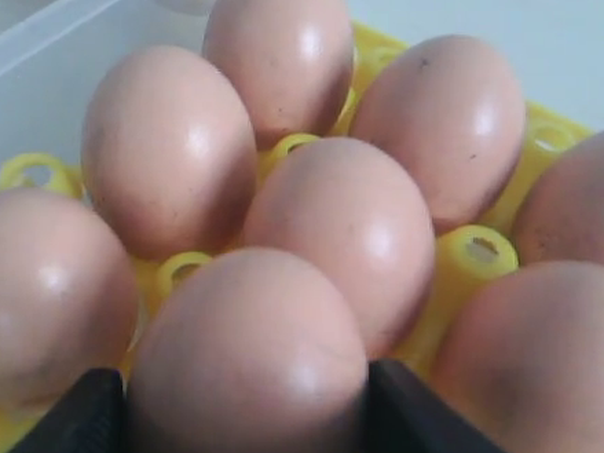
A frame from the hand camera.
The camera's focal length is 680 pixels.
What advance is still needed to bring the fingertips level with the yellow tray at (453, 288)? Use m. A rough figure will do.
Answer:
0.03
Looking at this frame, how far are the fingertips from the brown egg? Use m. A rough figure will do.
Answer:
0.03
Move the jaws to point at the yellow tray: how far each way? Use m. A rough figure will do.
Answer:
right: 0.05 / up: 0.01
